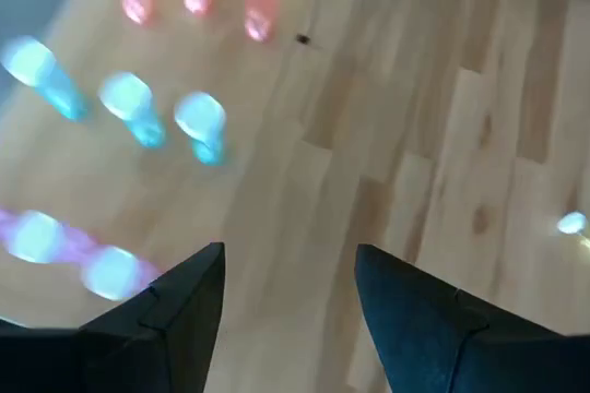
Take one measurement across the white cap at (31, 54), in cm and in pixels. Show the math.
True size: about 2.8 cm
Edges: (12, 74), (42, 43)
Size in the image = sqrt((42 - 12)^2 + (74 - 43)^2) = 43 px
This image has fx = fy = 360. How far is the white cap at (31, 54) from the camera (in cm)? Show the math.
Depth = focal length * true size / size in the image = 360 * 2.8 / 43 = 23.4 cm
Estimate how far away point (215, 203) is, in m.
0.262
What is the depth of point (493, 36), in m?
0.481
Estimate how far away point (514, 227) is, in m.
0.419
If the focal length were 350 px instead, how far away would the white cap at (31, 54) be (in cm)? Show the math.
Depth = focal length * true size / size in the image = 350 * 2.8 / 43 = 22.8 cm
